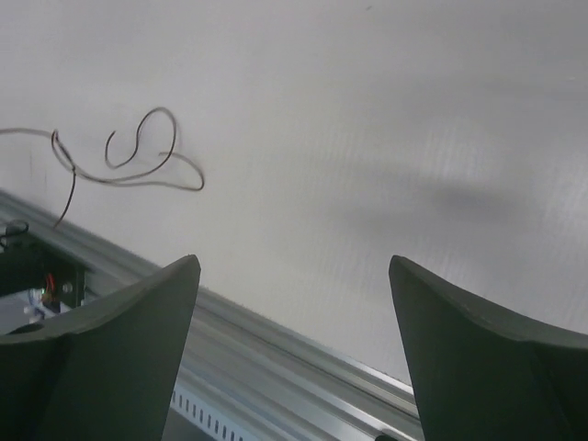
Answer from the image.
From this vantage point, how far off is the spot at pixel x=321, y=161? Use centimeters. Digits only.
27.9
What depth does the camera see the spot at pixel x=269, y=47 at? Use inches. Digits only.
11.3
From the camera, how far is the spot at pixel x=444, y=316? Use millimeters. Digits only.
97
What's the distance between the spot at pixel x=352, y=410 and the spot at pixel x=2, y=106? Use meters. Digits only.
0.626
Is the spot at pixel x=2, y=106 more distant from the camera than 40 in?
Nope
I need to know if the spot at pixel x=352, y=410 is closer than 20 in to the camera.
Yep
